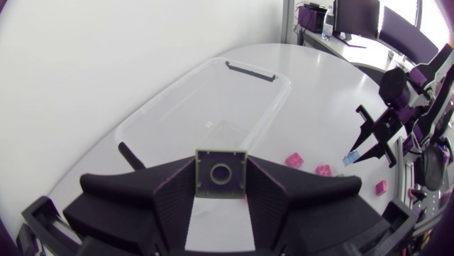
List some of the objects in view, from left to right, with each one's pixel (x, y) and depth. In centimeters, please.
1. clear plastic bin: [220, 103], 43.2 cm
2. pink toy block: [294, 161], 32.5 cm
3. pink toy block: [321, 170], 29.7 cm
4. clear plastic bottle: [328, 27], 86.9 cm

